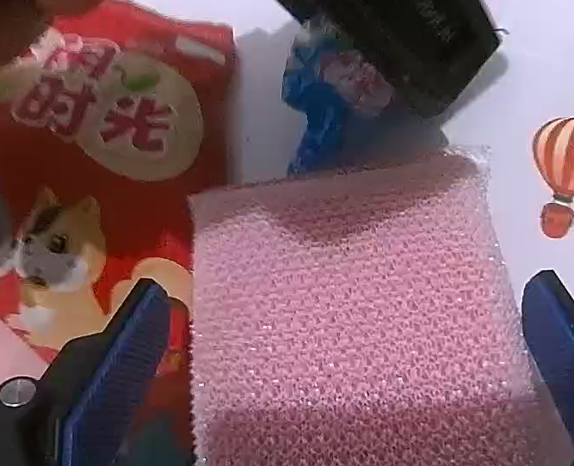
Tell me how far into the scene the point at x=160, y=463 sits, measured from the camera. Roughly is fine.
13 cm
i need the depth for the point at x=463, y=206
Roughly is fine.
14 cm
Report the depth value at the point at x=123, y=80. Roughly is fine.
18 cm
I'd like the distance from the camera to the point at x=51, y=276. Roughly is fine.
14 cm
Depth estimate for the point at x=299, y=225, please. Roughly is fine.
15 cm
